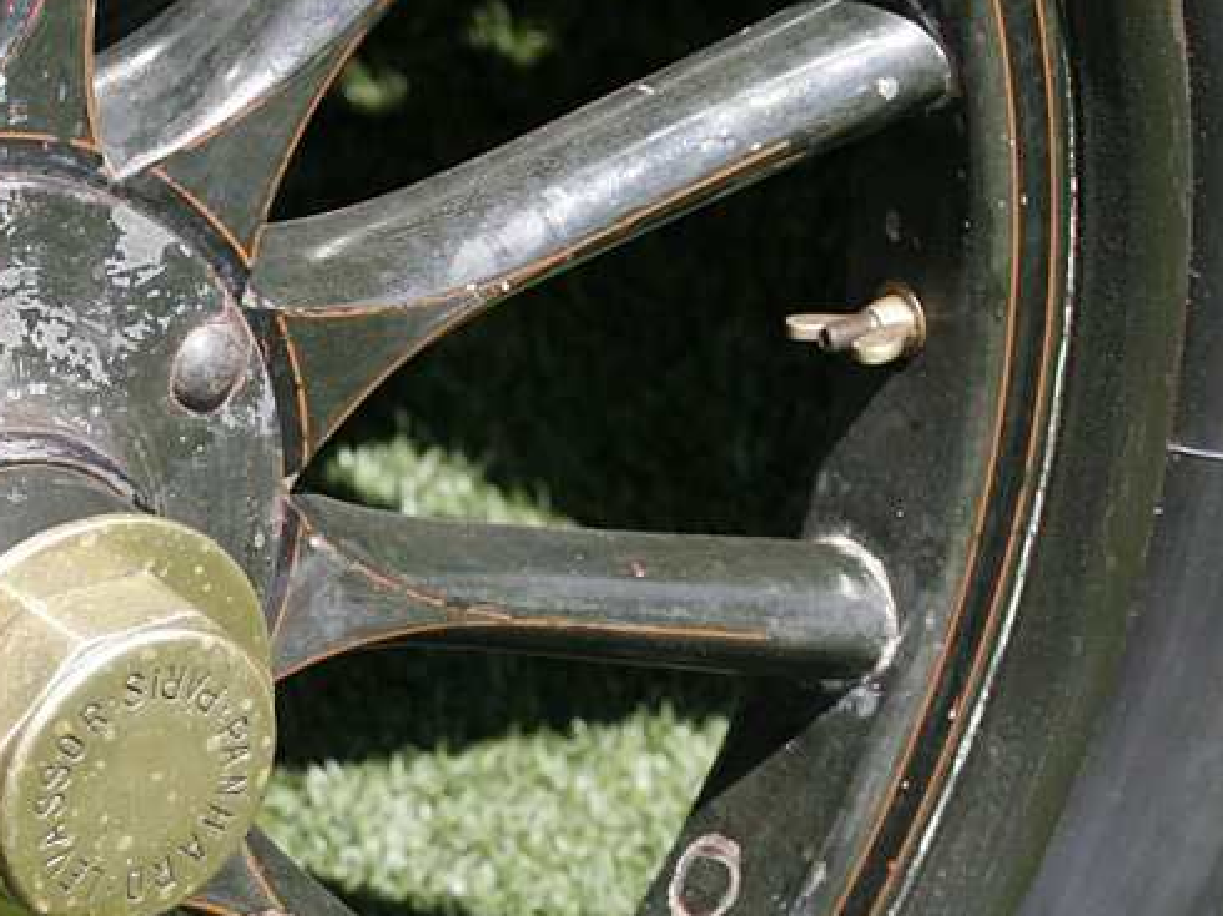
Identify the one closer to the camera: the brass valve cap at (76, 735) or the wooden spoke at (577, 188).
The brass valve cap

Work out how far the wooden spoke at (577, 188) is from the brass valve cap at (76, 735).
22.4 cm

